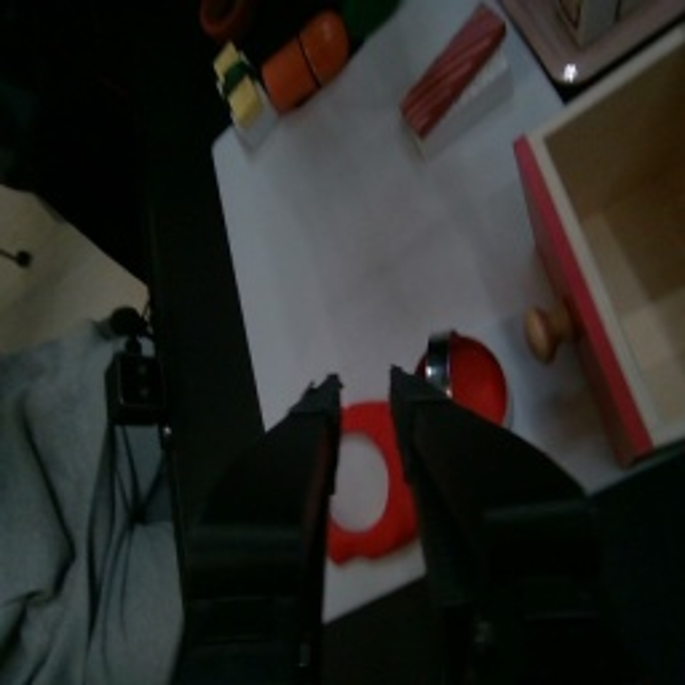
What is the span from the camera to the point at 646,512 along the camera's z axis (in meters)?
0.20

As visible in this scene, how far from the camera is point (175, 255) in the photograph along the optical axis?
427mm

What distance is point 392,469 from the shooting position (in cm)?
26.3

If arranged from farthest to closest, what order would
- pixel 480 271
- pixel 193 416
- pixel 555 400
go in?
pixel 193 416 → pixel 480 271 → pixel 555 400

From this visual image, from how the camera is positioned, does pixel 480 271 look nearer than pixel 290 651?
No

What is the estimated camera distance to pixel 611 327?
0.15 metres

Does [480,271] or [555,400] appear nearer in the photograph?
[555,400]

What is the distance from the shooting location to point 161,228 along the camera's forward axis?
450mm

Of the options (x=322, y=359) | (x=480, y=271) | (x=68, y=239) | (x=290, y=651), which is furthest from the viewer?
(x=68, y=239)

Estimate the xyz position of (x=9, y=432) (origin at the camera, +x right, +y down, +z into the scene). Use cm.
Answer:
(-34.1, 7.1, 42.2)

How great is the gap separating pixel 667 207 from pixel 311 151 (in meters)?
0.26

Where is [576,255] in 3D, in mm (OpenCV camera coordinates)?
(89, -24, 161)

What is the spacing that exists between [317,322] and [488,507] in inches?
10.04

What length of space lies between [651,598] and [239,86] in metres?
0.40

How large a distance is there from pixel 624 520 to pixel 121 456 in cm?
43.2

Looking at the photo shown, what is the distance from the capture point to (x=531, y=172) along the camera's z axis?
0.18 m

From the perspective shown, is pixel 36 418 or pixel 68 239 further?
pixel 68 239

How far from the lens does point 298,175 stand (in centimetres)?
36.6

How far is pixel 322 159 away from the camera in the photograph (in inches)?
14.05

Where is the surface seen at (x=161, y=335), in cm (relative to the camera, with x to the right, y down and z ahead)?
(-17.9, -0.3, 41.0)

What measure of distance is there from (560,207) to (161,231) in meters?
0.40

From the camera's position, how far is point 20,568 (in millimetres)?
389

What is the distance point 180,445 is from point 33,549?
174 mm
